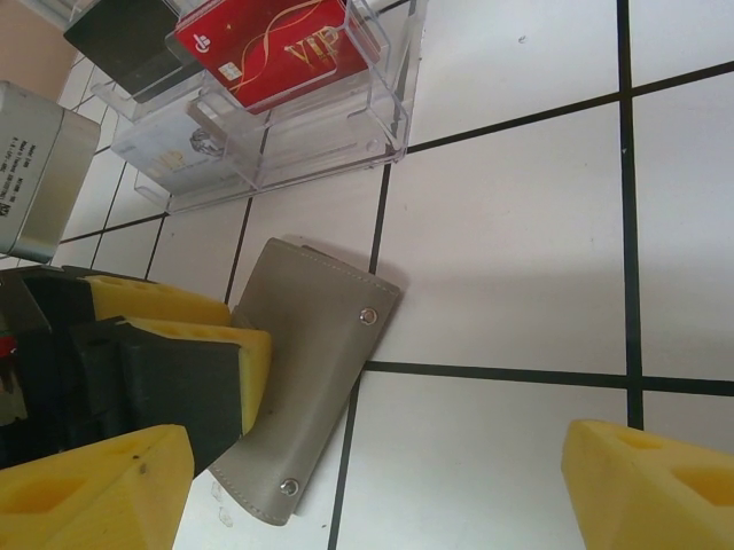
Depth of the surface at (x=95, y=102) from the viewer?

0.526 m

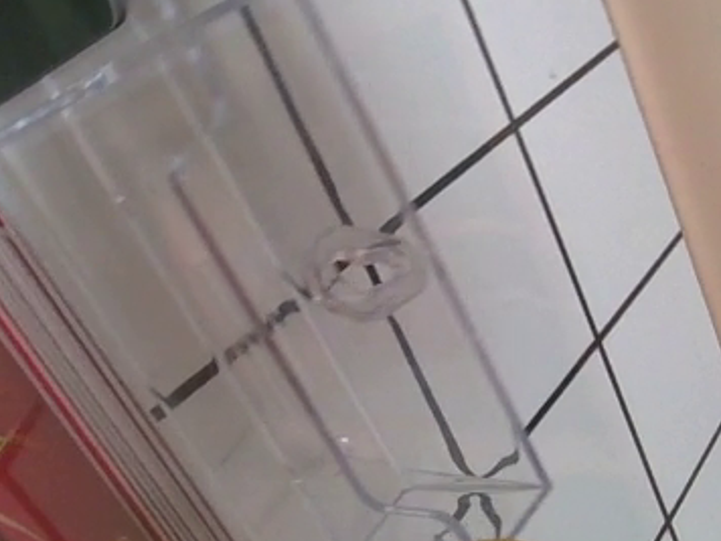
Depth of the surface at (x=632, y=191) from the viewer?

0.378 m

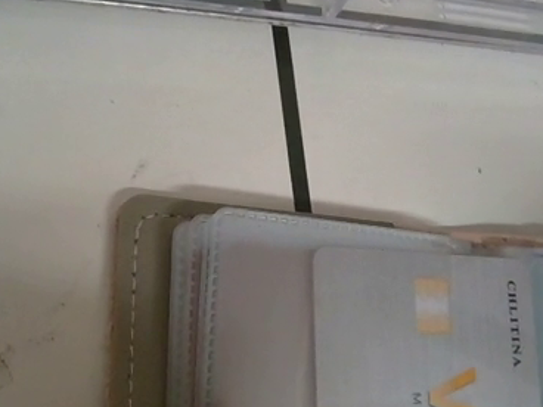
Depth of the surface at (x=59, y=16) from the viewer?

0.107 m

